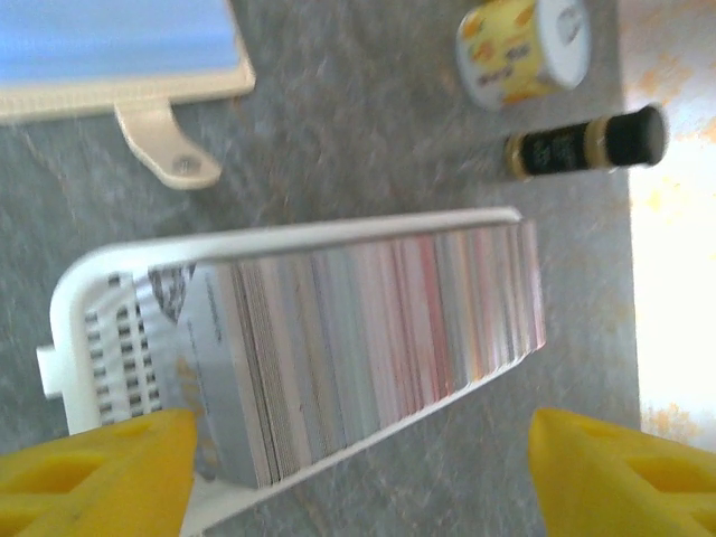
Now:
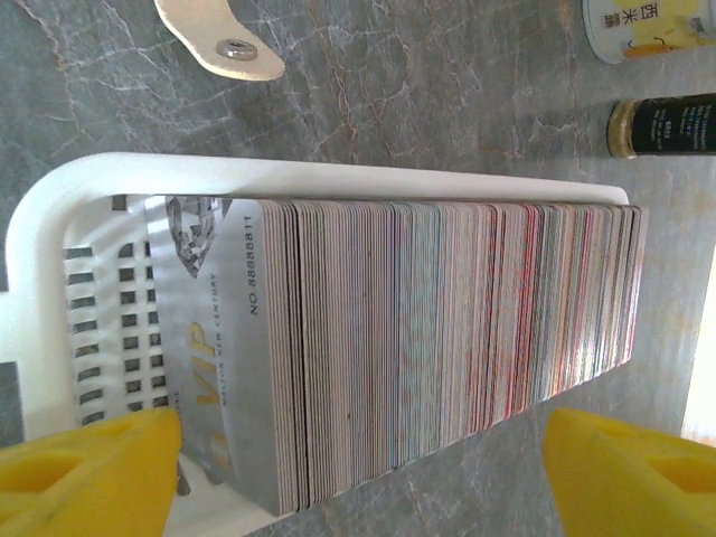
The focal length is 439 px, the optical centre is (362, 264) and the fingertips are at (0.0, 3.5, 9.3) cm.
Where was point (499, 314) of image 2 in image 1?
[413, 320]
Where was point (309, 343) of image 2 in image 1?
[262, 357]
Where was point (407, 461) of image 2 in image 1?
[355, 440]
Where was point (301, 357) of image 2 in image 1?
[257, 368]
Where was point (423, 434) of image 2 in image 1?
[364, 417]
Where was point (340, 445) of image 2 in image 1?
[298, 430]
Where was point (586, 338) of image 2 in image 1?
[497, 330]
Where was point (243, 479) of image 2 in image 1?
[228, 465]
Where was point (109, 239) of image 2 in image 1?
[109, 307]
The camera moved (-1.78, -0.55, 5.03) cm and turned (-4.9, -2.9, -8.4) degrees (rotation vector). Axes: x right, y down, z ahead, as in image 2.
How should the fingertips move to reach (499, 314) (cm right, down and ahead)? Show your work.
In image 1: (413, 320)
Lens distortion: small
Corrected for the turn = (413, 320) rotated by (4.9, 2.9, 8.4) degrees = (429, 291)
Disparity in x = 429 - 499 = -70 px
Pixels from centre = 429 - 362 = 67 px
Depth = (focal length * move right - pixels from centre * move ahead) / disparity = (439 * (-1.78) - 67 * 5.03) / (-70) = (-781.42 - 337.01) / (-70) = -1118.43 / (-70) = 16.0 cm
Right of the camera = (x - centre x) * depth / focal length = (499 - 362) * 16.0 / 439 = 5.0 cm
Down from the camera = (y - centre y) * depth / focal length = (314 - 264) * 16.0 / 439 = 1.8 cm
From the fingertips = (right, down, depth) - fingertips = (5.0, 1.8, 16.0) - (0.0, 3.5, 9.3) = (5.0, -1.7, 6.7) cm
Is that point where the fingertips would close? no
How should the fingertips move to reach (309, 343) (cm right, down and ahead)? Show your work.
In image 1: (262, 357)
Lens distortion: small
Corrected for the turn = (262, 357) rotated by (4.9, 2.9, 8.4) degrees = (277, 304)
Disparity in y = 304 - 343 = -39 px
Pixels from centre = 304 - 264 = 40 px
Depth = (focal length * move down - pixels from centre * move ahead) / disparity = (439 * (-0.55) - 40 * 5.03) / (-39) = (-241.45 - 201.2) / (-39) = -442.65 / (-39) = 11.3 cm
Right of the camera = (x - centre x) * depth / focal length = (309 - 362) * 11.3 / 439 = -1.4 cm
Down from the camera = (y - centre y) * depth / focal length = (343 - 264) * 11.3 / 439 = 2.0 cm
From the fingertips = (right, down, depth) - fingertips = (-1.4, 2.0, 11.3) - (0.0, 3.5, 9.3) = (-1.4, -1.5, 2.0) cm
Is that point where the fingertips would close? no
